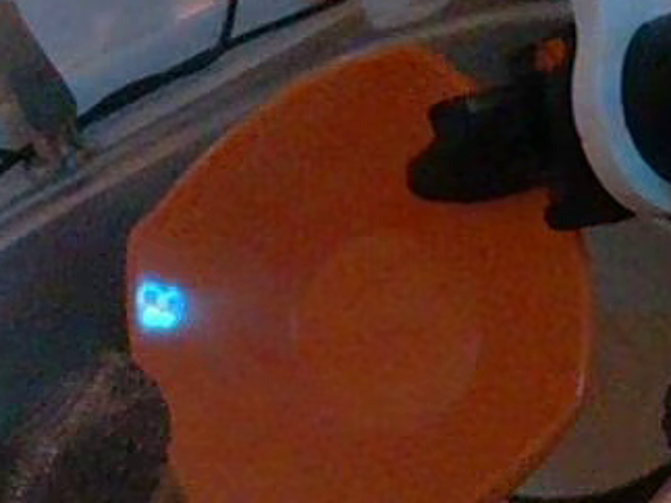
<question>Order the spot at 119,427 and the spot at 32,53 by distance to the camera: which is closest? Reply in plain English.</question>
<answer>That would be the spot at 119,427.</answer>
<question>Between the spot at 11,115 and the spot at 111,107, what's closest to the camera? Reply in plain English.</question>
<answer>I'd say the spot at 11,115.</answer>
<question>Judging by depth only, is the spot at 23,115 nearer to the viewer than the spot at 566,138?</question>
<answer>No.</answer>
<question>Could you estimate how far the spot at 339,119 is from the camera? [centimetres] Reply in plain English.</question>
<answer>The camera is 33.7 cm from the spot at 339,119.</answer>
